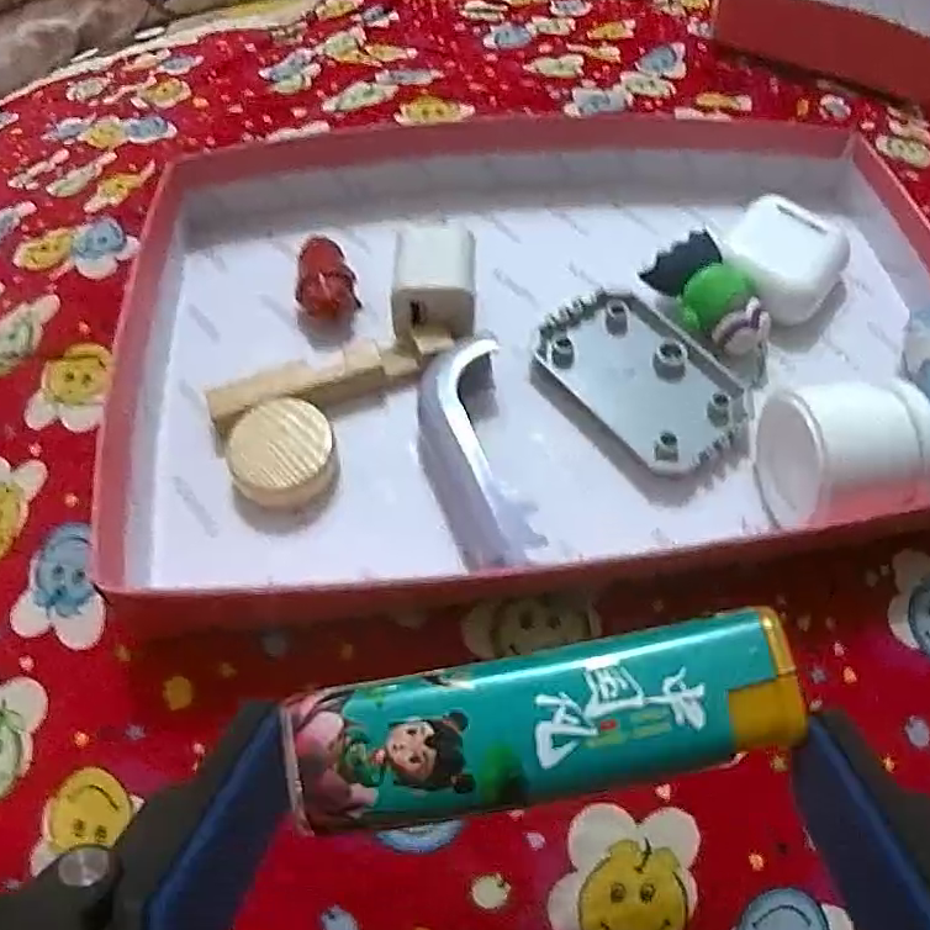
> If you slide a sheet of paper up over the printed photo from its bottom edge, which of the figurine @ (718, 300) or the teal cylindrical lighter gets hidden first?
Options: the figurine | the teal cylindrical lighter
the teal cylindrical lighter
> To stretch a string straight from the camera to one object, which needs the shorter string, the teal cylindrical lighter or the figurine?
Options: the teal cylindrical lighter | the figurine
the teal cylindrical lighter
> In a depth map where nearer surfaces are rendered brighter, which of the figurine or the teal cylindrical lighter would appear darker?
Options: the figurine | the teal cylindrical lighter
the figurine
> If a crop mistakenly cut the figurine out of the photo, which half was removed, right or left?
Options: left | right
right
